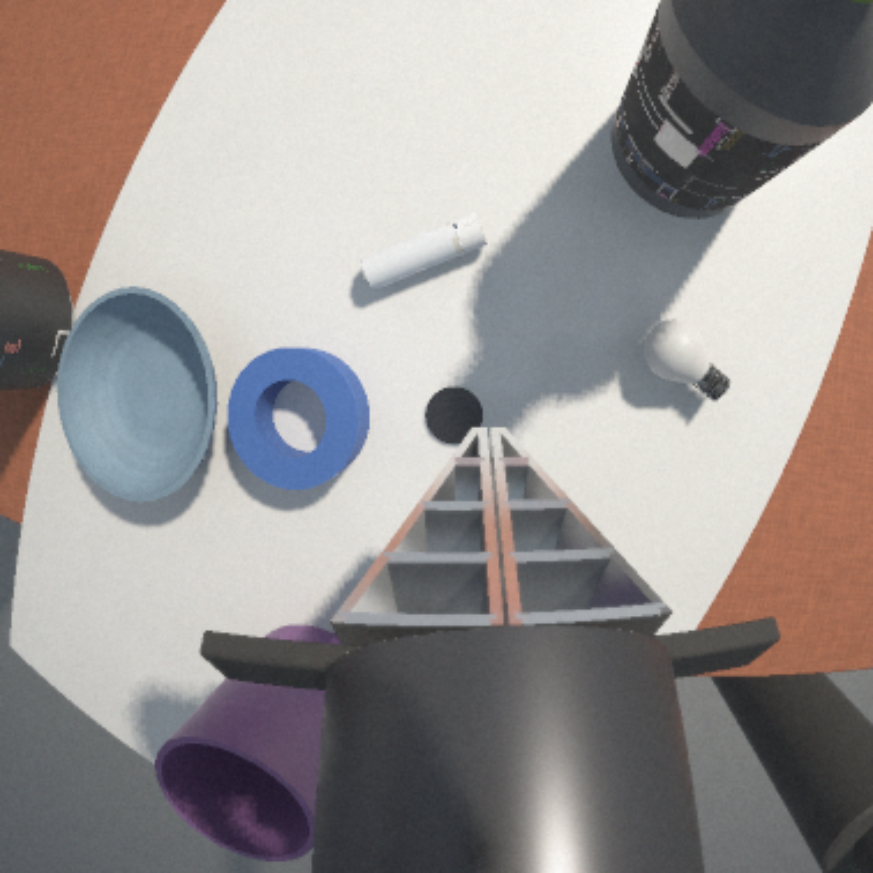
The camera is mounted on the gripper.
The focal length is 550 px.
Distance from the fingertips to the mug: 19 centimeters.
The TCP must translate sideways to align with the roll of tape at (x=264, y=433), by 9 centimeters left.
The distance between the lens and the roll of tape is 22 centimeters.
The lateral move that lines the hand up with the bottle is 6 centimeters right.
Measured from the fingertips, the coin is 8 centimeters away.
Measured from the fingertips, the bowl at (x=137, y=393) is 19 centimeters away.
